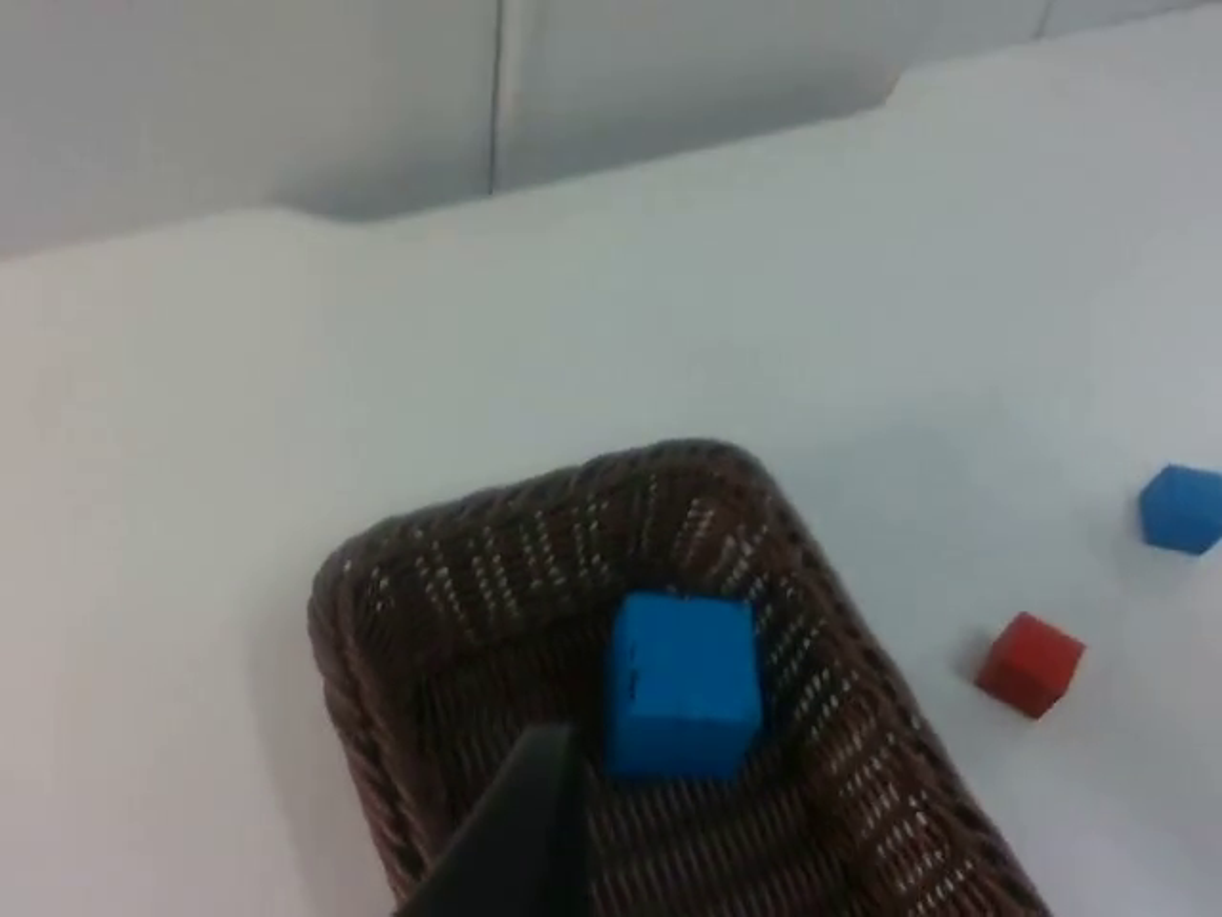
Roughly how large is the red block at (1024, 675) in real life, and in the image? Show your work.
Actual size: about 3.8 cm
Edges: (1010, 703), (1051, 626)
Size in the image = sqrt((1051 - 1010)^2 + (703 - 626)^2) = 87 px
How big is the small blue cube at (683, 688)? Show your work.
Actual size: about 6.9 cm
Edges: (682, 776), (686, 598)
Size in the image = sqrt((686 - 682)^2 + (776 - 598)^2) = 178 px
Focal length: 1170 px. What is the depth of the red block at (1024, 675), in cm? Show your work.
Distance = focal length * actual size / size in the image = 1170 * 3.8 / 87 = 51.1 cm
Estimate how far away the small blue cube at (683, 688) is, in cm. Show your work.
Distance = focal length * actual size / size in the image = 1170 * 6.9 / 178 = 45.4 cm
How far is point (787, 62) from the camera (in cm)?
72.3
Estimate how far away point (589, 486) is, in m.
0.466
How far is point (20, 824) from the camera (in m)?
0.427
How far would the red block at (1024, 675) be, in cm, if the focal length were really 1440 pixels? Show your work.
Distance = focal length * actual size / size in the image = 1440 * 3.8 / 87 = 62.9 cm
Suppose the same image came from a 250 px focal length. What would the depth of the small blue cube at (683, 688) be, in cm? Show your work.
Distance = focal length * actual size / size in the image = 250 * 6.9 / 178 = 9.7 cm
